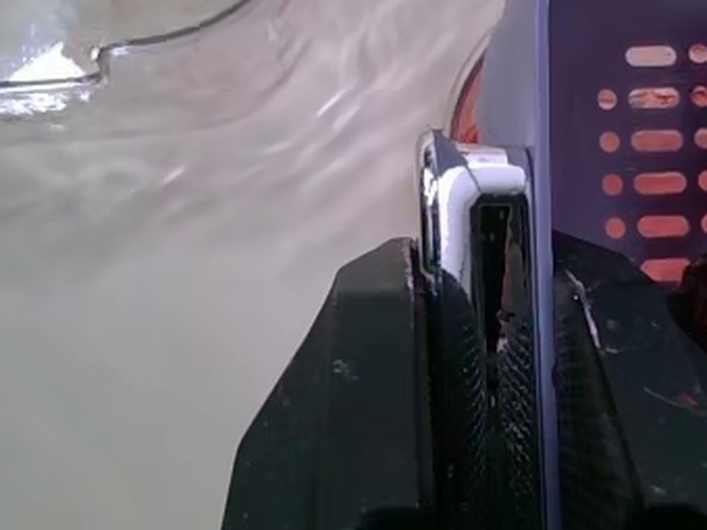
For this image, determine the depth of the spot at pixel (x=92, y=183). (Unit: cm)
Its depth is about 24.9 cm.
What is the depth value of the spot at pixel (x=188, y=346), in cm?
24.3 cm from the camera.
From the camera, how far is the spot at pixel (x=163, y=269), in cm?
Its depth is about 24.6 cm.
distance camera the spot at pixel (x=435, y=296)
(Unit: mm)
Maybe 80 mm.
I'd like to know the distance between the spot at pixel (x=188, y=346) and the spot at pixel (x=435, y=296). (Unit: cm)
About 17.3 cm apart.
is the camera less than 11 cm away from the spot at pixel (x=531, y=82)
yep
